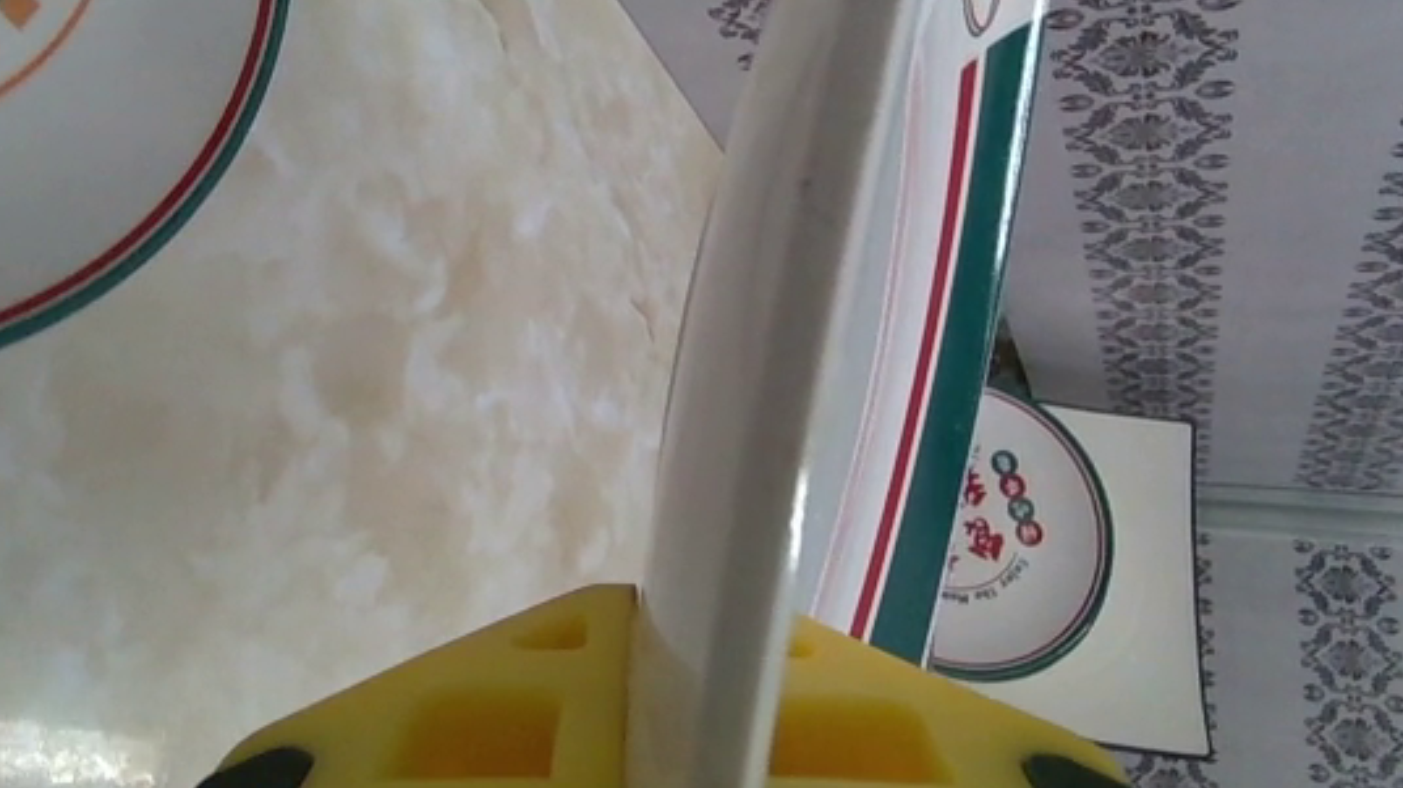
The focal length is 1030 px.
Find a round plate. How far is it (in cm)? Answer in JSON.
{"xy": [1027, 574], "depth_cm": 64.3}
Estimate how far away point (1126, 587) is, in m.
0.657
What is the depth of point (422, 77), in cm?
32.6
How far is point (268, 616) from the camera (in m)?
0.265
